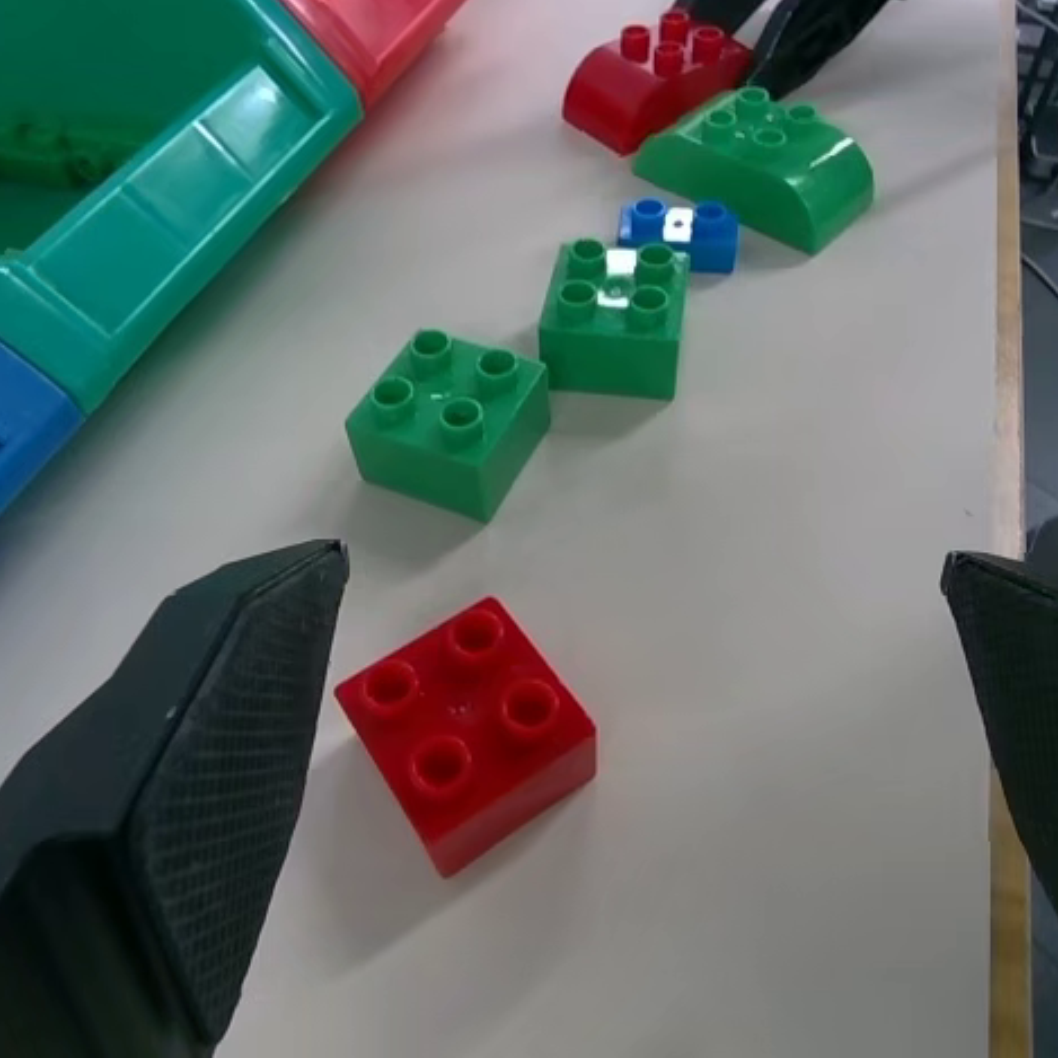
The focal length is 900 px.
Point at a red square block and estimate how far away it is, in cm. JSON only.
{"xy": [468, 729], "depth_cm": 14.4}
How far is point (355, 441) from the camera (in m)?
0.193
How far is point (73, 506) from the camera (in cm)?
20.0
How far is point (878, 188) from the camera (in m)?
0.262
